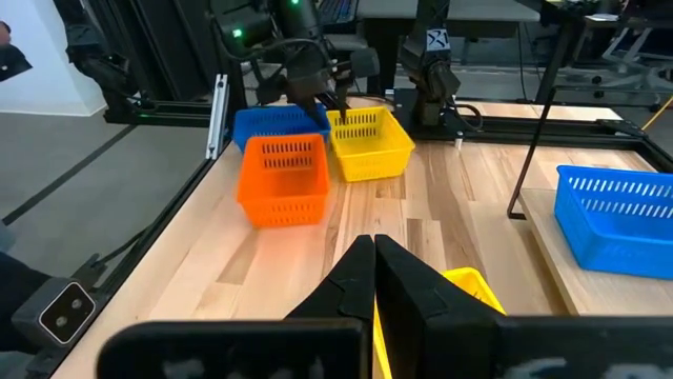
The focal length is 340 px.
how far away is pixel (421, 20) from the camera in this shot approx. 20.6 in
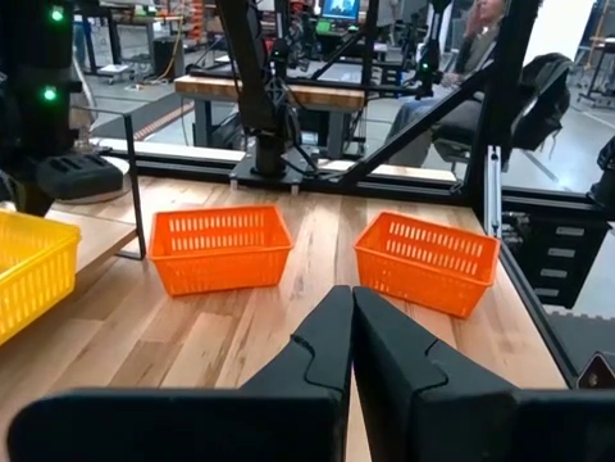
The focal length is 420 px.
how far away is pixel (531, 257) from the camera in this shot approx. 29.2 in
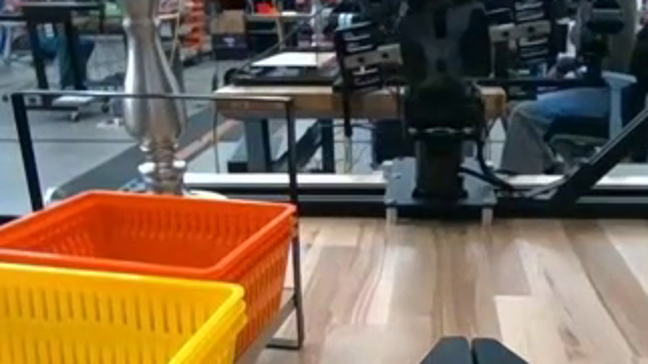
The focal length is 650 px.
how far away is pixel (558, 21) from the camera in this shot approx. 20.8 in
